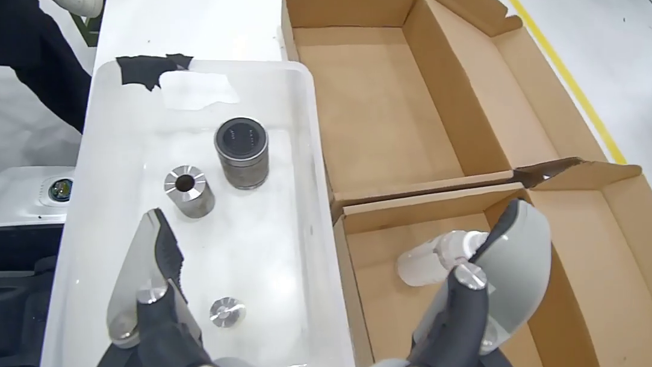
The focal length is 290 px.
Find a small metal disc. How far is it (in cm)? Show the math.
Position in the image: (227, 311)
Opposite edges: (209, 312), (245, 312)
Size in pixels = 245 − 209 = 36 px
Real size ≈ 2.8 cm
Distance = focal length × real size ÷ size in pixels = 290 × 2.8 ÷ 36 = 22.6 cm
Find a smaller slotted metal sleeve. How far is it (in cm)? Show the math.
Position in the image: (189, 191)
Opposite edges: (174, 169), (207, 213)
Size in pixels = √((207 − 174)² + (213 − 169)²) = 55 px
Real size ≈ 5.6 cm
Distance = focal length × real size ÷ size in pixels = 290 × 5.6 ÷ 55 = 29.5 cm
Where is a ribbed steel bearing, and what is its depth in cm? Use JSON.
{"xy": [242, 152], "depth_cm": 27.4}
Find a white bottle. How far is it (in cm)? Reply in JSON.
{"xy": [427, 261], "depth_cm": 25.6}
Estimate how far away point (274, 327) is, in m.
0.280
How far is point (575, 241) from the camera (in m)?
0.304
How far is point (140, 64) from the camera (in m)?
0.259
